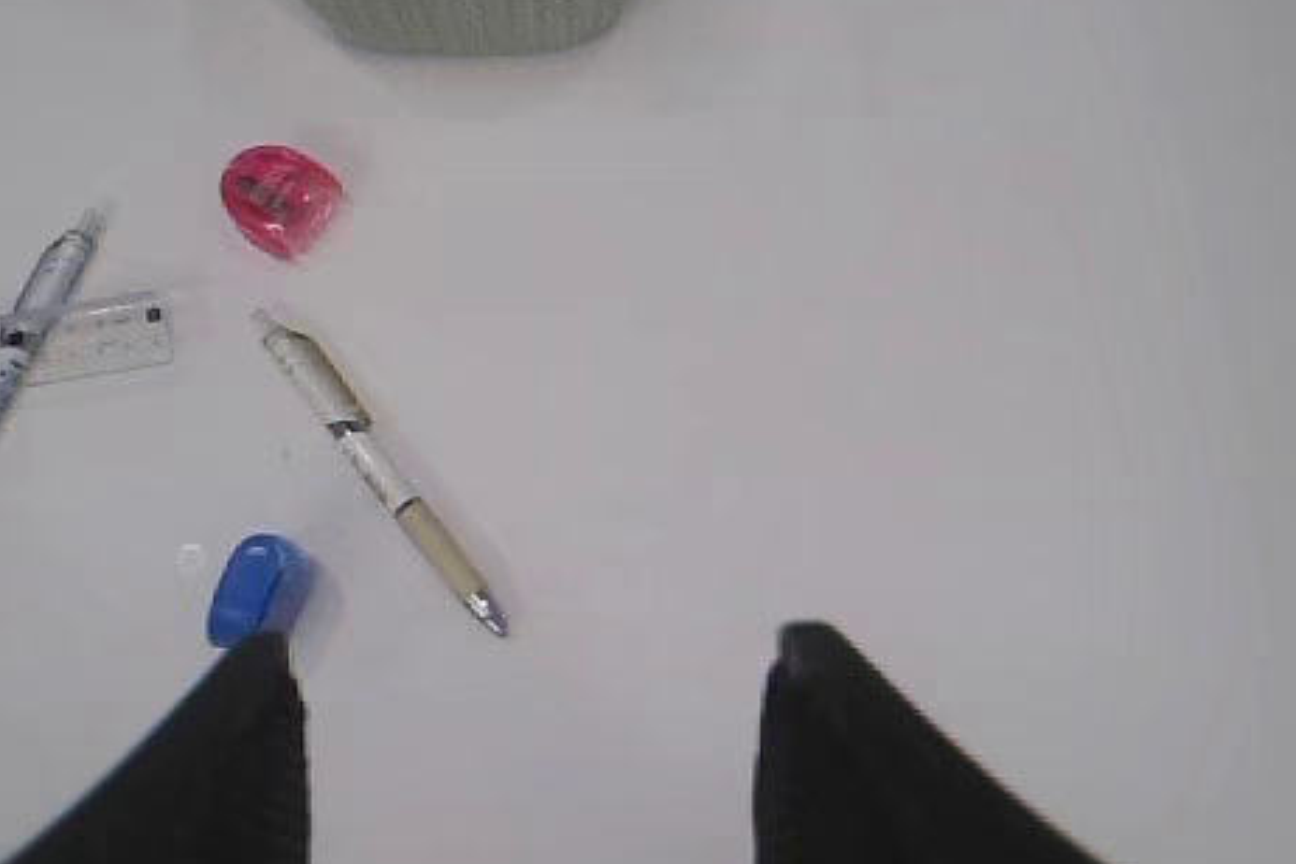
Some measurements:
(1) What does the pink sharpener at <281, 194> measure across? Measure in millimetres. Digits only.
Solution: 41
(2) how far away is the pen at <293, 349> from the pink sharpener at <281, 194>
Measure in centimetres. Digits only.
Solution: 6.0
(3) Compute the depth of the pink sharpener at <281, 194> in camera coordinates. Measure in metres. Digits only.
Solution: 0.507
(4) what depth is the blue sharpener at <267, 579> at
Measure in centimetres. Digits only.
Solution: 43.4
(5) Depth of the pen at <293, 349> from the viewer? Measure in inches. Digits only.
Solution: 19.3
